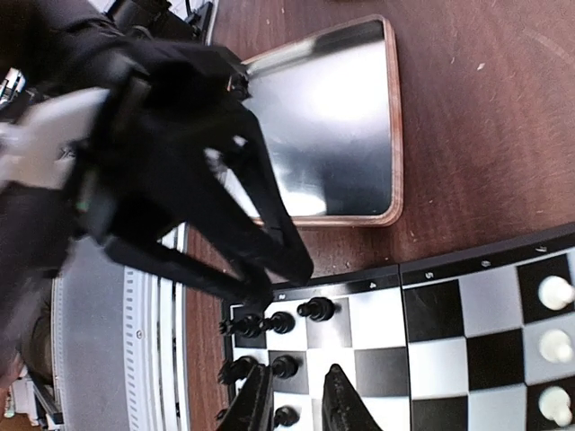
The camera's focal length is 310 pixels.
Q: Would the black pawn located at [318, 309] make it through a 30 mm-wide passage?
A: yep
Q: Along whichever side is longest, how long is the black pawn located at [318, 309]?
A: around 22 mm
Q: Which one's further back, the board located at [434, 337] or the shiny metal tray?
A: the shiny metal tray
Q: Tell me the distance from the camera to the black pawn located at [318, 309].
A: around 176 mm
